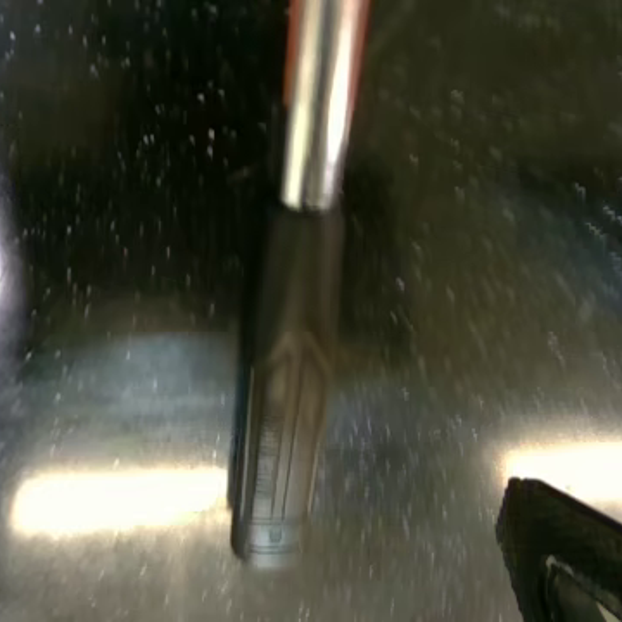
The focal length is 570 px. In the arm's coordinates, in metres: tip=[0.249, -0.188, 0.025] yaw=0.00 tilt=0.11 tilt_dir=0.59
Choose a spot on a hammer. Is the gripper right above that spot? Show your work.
Hammer: at (285, 346)
Where the gripper would land: (233, 414)
Gap right in the image ≈ 0.009 m
Gap up in the image ≈ 0.019 m
Image right, in the arm's axes = (cos(yaw), sin(yaw)) = (cos(0.00), sin(0.00)) = (1.000, 0.000)
Image up, in the arm's axes = (-sin(yaw), cos(yaw)) = (0.000, 1.000)
Move = gap right · image right + gap up · image up = 0.009 · (1.000, 0.000) + 0.019 · (0.000, 1.000) = (0.009, 0.019) m
Target = tip + move = (0.249, -0.188) + (0.009, 0.019) = (0.258, -0.169) m
Distance to move = √(0.009² + 0.019²) = 0.021 m
Lined up (within 0.02 m)? 0.021 ≥ 0.02, so no
